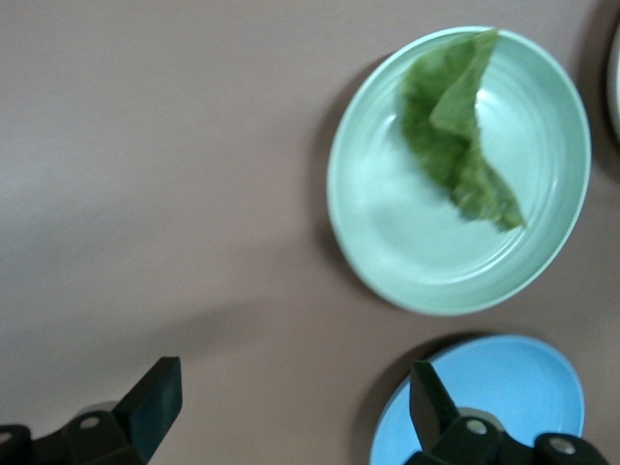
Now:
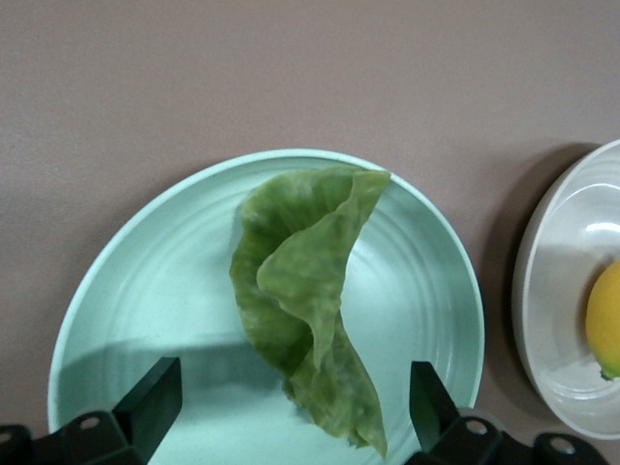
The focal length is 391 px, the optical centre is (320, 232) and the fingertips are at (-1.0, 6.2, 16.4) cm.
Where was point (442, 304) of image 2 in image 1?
[550, 119]
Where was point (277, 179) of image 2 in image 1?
[418, 60]
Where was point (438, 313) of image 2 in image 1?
[548, 126]
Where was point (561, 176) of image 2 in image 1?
out of view
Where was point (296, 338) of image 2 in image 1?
[452, 164]
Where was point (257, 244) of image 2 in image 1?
[414, 109]
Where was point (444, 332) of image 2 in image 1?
[555, 139]
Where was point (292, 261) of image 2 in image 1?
[446, 109]
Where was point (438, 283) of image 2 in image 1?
[544, 103]
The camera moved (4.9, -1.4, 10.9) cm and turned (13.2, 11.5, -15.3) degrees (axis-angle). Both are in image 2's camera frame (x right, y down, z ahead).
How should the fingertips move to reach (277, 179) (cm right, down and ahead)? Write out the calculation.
Match in image 1: (418, 60)
Lens distortion: small
Corrected for the turn = (418, 60) rotated by (-13.2, -11.5, 15.3) degrees = (361, 181)
Parallax in x = 361 - 277 = 84 px
Pixels from centre = 361 - 320 = 41 px
Depth = (focal length · move right - pixels from centre · move ahead) / parallax = (391 · 4.9 - 41 · 10.9) / 84 = (1915.9 - 446.9) / 84 = 1469 / 84 = 17.5 cm
Right of the camera = (x - centre x) · depth / focal length = (277 - 320) · 17.5 / 391 = -1.9 cm
Down from the camera = (y - centre y) · depth / focal length = (179 - 232) · 17.5 / 391 = -2.4 cm
Offset = (right, down, depth) - fingertips = (-1.9, -2.4, 17.5) - (-1.0, 6.2, 16.4) = (-0.9, -8.6, 1.1) cm
Between the fingers? no
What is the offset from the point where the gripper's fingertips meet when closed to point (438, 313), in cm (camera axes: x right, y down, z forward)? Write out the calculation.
Match in image 1: (548, 126)
Lens distortion: small
Corrected for the turn = (548, 126) rotated by (-13.2, -11.5, 15.3) degrees = (456, 270)
Parallax in y = 270 - 313 = -43 px
Pixels from centre = 270 - 232 = 38 px
Depth = (focal length · move down - pixels from centre · move ahead) / parallax = (391 · (-1.4) - 38 · 10.9) / (-43) = (-547.4 - 414.2) / (-43) = -961.6 / (-43) = 22.4 cm
Right of the camera = (x - centre x) · depth / focal length = (438 - 320) · 22.4 / 391 = 6.8 cm
Down from the camera = (y - centre y) · depth / focal length = (313 - 232) · 22.4 / 391 = 4.6 cm
Offset = (right, down, depth) - fingertips = (6.8, 4.6, 22.4) - (-1.0, 6.2, 16.4) = (7.8, -1.6, 6.0) cm
Between the fingers? no
